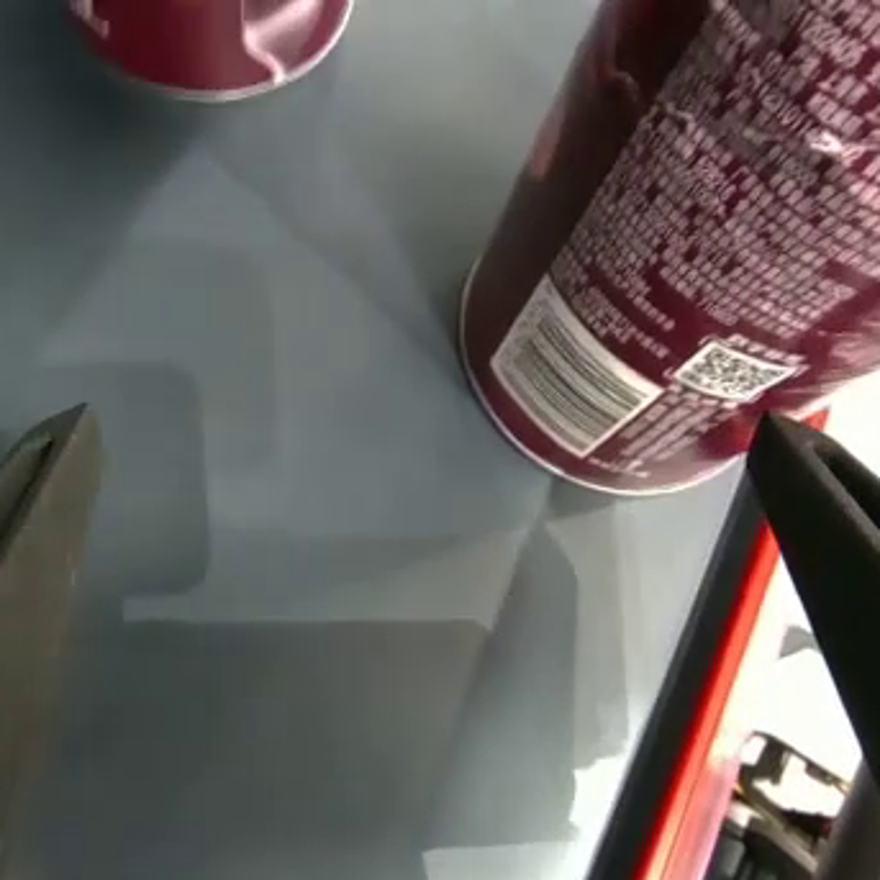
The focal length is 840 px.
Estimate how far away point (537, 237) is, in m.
0.129
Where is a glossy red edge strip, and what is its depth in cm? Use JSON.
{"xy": [704, 783], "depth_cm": 15.6}
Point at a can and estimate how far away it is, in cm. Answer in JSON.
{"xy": [206, 50], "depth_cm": 17.1}
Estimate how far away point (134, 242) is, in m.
0.177
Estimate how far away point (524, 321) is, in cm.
14.0
